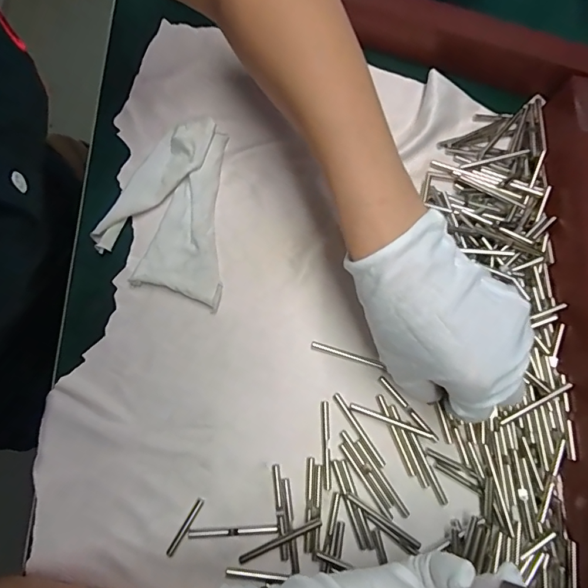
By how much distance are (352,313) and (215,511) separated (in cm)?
15.5

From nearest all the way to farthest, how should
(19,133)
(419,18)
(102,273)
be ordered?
1. (19,133)
2. (102,273)
3. (419,18)

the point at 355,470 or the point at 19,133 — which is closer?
the point at 19,133

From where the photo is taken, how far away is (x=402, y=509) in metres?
0.269

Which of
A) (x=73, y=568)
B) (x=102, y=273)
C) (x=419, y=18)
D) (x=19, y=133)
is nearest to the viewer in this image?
(x=19, y=133)

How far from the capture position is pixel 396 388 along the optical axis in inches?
11.36

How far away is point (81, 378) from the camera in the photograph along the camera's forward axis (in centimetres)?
27.7

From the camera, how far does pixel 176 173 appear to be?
30.9cm

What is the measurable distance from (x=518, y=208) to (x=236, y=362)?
0.240 m

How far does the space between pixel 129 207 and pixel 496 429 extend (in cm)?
29.2

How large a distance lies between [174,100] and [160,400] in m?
0.228

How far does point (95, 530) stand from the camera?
0.258 m

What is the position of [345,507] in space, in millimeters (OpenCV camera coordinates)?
(32, 134, 267)

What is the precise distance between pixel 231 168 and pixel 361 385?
186mm

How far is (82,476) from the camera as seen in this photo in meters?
0.264

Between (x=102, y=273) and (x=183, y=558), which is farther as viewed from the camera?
(x=102, y=273)

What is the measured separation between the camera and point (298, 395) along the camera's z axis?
0.938ft

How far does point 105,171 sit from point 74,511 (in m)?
0.229

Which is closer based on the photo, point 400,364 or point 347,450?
point 400,364

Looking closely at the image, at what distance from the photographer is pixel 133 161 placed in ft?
1.049

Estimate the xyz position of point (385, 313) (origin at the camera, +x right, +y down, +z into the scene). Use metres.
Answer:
(0.048, 0.010, 0.224)

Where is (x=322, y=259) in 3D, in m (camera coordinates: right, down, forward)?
(0.021, -0.025, 0.313)

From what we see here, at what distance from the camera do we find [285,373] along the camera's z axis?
29.0 centimetres
